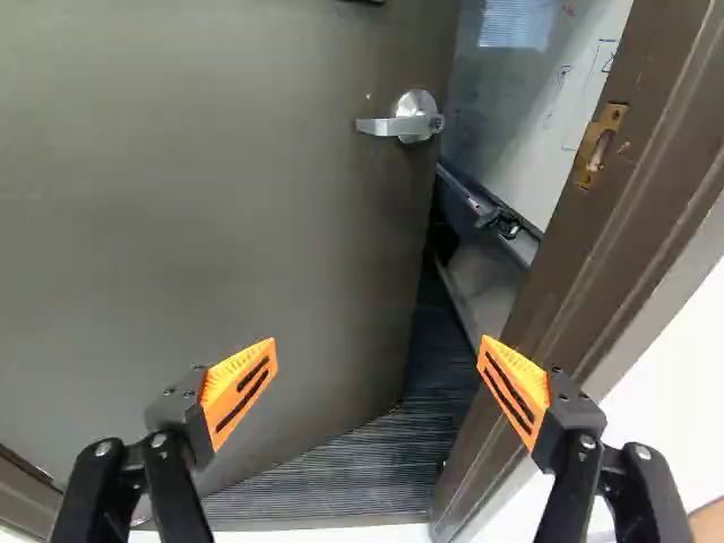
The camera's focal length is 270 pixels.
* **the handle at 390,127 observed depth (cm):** 42.7
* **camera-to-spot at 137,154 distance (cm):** 35.8
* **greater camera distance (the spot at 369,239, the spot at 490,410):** spot at 369,239
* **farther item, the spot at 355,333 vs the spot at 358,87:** spot at 355,333
